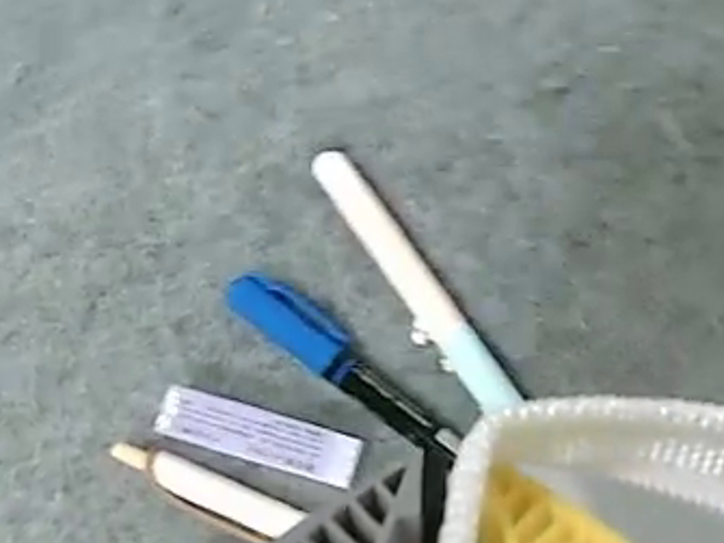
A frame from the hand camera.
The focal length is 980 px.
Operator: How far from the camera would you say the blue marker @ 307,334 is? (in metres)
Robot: 0.283 metres
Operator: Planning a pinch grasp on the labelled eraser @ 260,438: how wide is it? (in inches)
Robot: 0.6 inches
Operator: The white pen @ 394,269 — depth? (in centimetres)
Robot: 29.3 centimetres
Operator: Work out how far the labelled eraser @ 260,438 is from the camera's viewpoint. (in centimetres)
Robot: 28.3 centimetres
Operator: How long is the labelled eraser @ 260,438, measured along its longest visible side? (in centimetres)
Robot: 5.8 centimetres
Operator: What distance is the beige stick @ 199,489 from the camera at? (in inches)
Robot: 11.0 inches
